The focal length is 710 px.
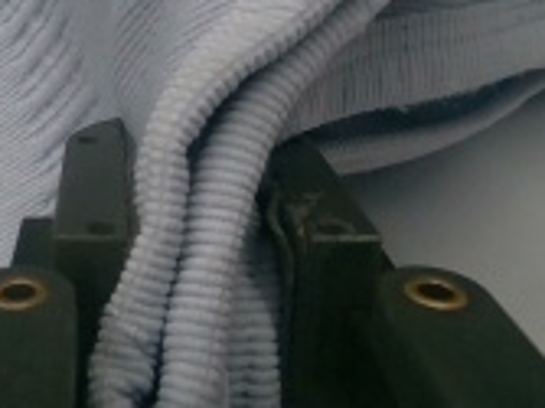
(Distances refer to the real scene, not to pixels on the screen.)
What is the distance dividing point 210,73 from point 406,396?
3.9cm

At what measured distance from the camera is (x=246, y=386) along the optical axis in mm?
87

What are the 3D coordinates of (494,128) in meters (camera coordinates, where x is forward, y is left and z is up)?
(0.192, -0.054, 0.019)

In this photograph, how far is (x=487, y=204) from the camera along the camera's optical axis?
0.591 feet

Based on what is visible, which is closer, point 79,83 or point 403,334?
point 403,334

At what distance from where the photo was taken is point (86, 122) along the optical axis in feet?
0.353

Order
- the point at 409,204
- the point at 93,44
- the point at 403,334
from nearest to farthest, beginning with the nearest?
the point at 403,334
the point at 93,44
the point at 409,204

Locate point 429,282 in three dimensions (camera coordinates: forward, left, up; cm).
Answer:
(7.6, -1.5, -0.8)

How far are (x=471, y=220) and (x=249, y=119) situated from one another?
0.346ft

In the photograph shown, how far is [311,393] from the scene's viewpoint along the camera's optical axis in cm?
8.4

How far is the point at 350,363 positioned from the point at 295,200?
0.061 feet

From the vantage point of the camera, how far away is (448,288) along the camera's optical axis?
7.6cm

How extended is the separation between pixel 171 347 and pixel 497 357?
3.2 cm

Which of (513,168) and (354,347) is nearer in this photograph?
(354,347)

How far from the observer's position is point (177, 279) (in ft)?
0.262

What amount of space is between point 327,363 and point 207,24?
42 mm

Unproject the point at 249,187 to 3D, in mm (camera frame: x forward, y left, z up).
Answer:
(84, 3, 2)

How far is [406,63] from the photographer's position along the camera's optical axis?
0.378 ft

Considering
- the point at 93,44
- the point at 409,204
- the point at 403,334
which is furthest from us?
the point at 409,204

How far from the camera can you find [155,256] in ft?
0.256

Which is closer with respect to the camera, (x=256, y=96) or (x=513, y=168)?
(x=256, y=96)

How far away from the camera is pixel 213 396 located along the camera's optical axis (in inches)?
3.09
